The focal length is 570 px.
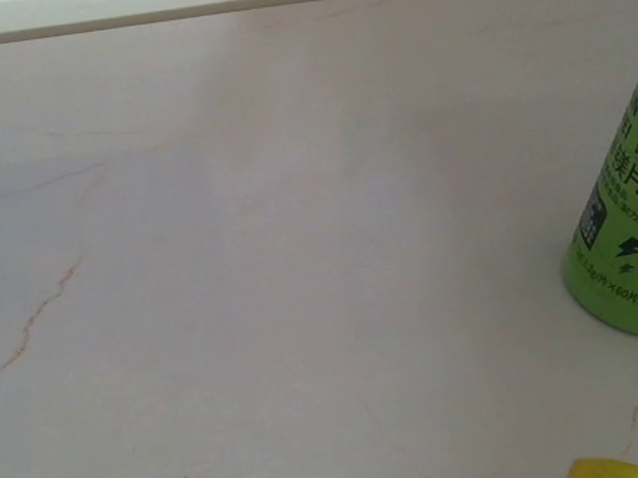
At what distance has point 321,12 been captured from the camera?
0.378 meters

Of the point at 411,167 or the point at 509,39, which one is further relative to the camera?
the point at 509,39

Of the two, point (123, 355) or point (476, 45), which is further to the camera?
point (476, 45)

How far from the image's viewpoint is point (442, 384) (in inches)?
7.21

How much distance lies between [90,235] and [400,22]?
23.2 centimetres

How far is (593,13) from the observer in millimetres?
356

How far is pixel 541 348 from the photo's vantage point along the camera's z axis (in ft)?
0.630

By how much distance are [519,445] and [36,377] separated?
0.158m

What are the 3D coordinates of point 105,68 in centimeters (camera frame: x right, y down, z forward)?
(-13.0, -10.3, 34.1)

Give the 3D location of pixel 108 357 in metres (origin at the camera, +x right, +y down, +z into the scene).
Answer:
(-0.075, 0.042, 0.193)

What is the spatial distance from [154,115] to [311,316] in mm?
161

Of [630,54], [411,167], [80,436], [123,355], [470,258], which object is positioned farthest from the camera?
[630,54]

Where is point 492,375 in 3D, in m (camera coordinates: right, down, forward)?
(0.055, 0.044, 0.185)

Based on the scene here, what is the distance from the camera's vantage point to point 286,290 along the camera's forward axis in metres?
0.212

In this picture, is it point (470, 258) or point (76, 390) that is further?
point (470, 258)

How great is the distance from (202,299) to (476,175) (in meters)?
0.130

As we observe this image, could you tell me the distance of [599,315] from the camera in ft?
0.640

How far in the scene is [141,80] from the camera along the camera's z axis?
329 millimetres

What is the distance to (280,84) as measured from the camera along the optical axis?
1.040 ft

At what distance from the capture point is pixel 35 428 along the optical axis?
6.85 inches

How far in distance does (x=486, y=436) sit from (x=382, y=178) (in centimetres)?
12.3

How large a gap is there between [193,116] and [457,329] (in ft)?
0.587

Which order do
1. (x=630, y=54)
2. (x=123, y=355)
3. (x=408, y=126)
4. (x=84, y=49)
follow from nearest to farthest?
(x=123, y=355) < (x=408, y=126) < (x=630, y=54) < (x=84, y=49)
